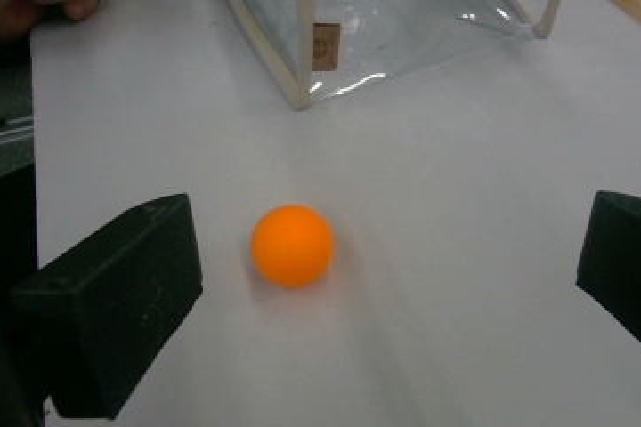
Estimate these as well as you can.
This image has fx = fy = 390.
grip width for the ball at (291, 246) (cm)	3.9
